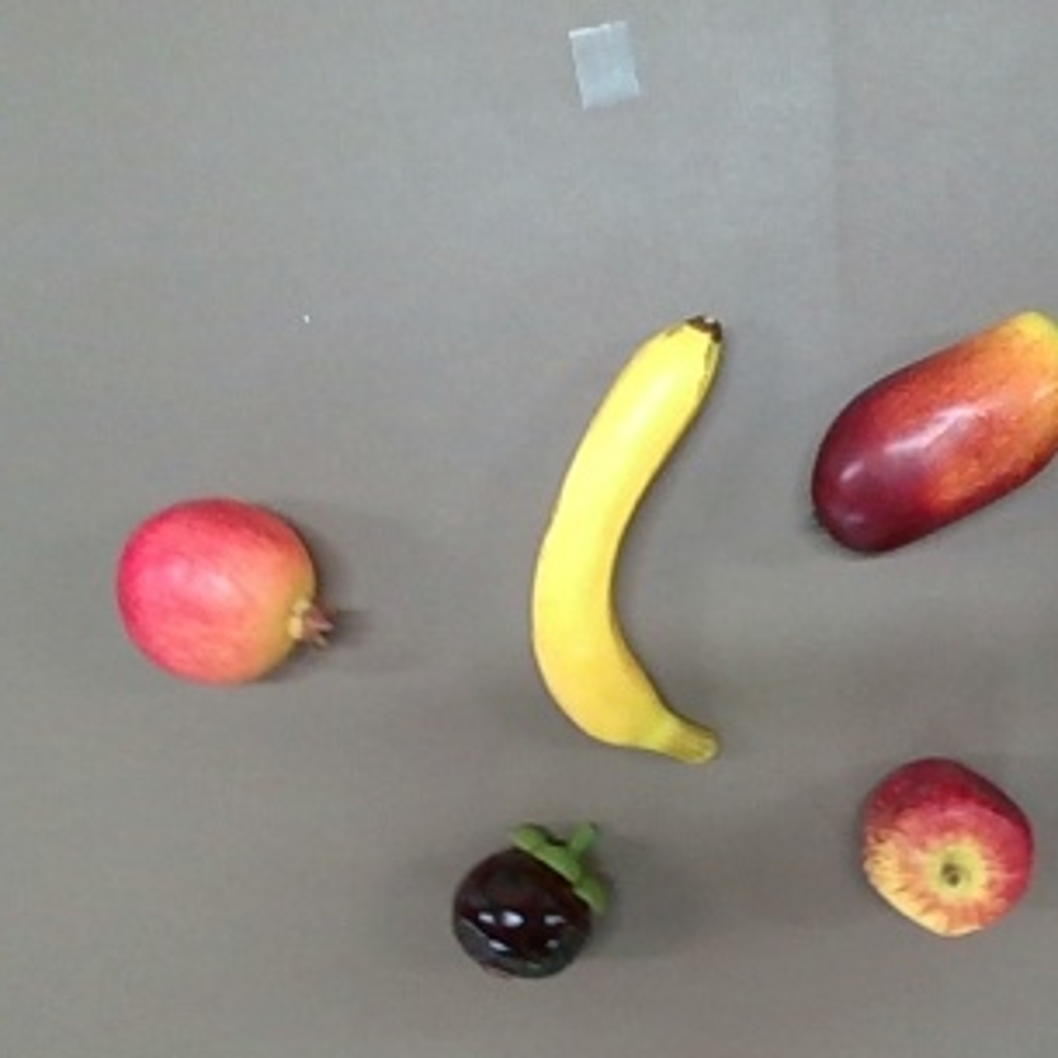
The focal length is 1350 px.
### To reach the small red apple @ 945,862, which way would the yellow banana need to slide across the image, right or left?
right

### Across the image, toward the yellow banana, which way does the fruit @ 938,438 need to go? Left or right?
left

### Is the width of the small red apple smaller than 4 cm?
no

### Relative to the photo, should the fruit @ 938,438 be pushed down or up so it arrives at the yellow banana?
down

